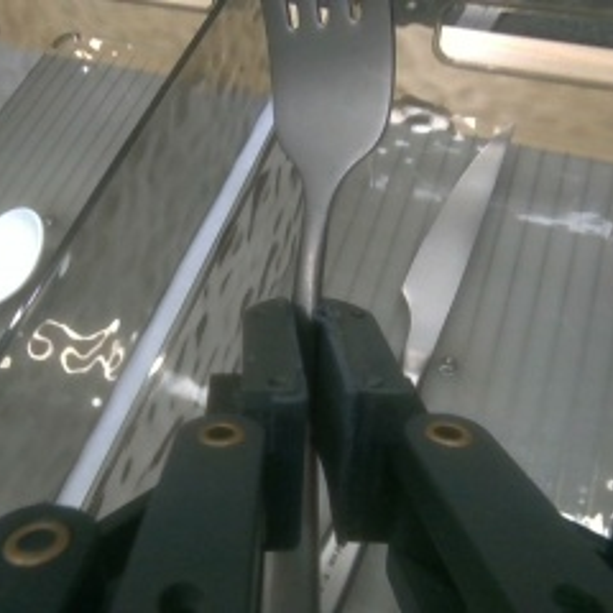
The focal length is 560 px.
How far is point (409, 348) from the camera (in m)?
0.221
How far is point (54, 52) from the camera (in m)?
0.335
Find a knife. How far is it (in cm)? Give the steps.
Position in the image: (438, 269)
Opposite edges: (421, 243), (467, 259)
Span in the image = sqrt((467 - 421)**2 + (259 - 243)**2) = 49 px
True span ~ 2.0 cm
Distance = focal length * true span / span in the image = 560 * 2.0 / 49 = 22.9 cm
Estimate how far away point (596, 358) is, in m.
0.212
